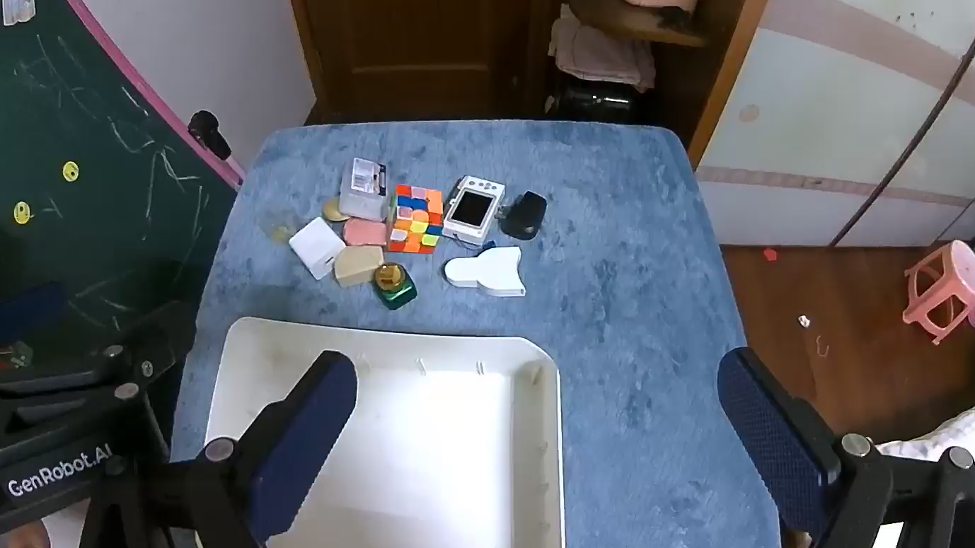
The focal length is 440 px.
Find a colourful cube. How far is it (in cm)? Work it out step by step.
Position in the image: (416, 208)
Opposite edges: (413, 252), (417, 187)
Size in the image = sqrt((417 - 413)^2 + (252 - 187)^2) = 65 px
True size ≈ 7.3 cm
Depth = focal length * true size / size in the image = 440 * 7.3 / 65 = 49.4 cm
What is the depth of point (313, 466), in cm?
7.7
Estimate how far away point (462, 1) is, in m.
1.296
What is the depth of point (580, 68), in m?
1.093
